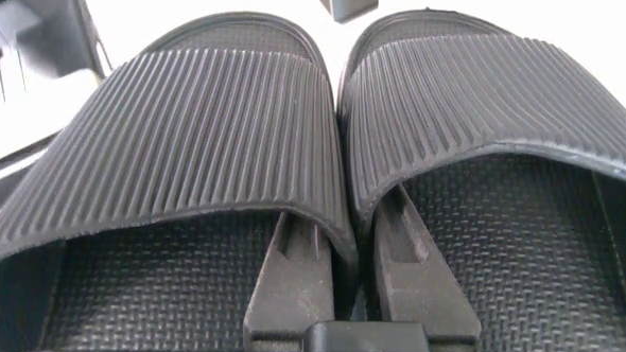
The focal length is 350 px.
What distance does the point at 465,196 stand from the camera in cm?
10.6

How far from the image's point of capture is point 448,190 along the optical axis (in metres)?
0.106

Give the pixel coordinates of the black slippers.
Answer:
[214,132]

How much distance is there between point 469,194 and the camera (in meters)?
0.106

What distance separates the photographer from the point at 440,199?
0.105 m
